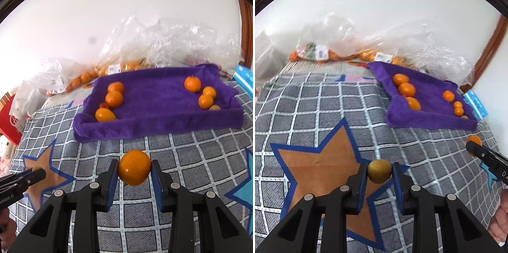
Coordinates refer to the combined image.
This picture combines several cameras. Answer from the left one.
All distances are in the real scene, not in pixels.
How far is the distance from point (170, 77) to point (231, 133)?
22.9 cm

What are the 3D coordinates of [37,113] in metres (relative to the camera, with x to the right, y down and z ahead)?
(-0.331, -0.051, 0.350)

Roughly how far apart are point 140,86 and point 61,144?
0.801 ft

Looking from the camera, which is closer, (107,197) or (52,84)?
(107,197)

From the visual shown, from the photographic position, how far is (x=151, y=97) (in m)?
0.272

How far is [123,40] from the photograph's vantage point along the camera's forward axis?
1.126 feet

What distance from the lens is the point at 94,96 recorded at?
0.270 metres

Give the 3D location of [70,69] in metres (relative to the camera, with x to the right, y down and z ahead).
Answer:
(-0.209, -0.212, 0.373)

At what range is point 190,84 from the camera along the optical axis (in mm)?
244

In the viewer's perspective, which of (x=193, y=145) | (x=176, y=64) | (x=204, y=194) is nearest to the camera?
(x=204, y=194)

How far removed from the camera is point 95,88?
0.963ft

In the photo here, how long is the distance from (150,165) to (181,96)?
0.695 ft

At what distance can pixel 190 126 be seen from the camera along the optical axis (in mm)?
183

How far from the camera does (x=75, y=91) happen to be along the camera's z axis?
0.392 m

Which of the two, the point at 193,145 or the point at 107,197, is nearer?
the point at 107,197

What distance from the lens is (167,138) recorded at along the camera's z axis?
19.5 cm

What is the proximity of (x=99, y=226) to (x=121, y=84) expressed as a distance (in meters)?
0.295
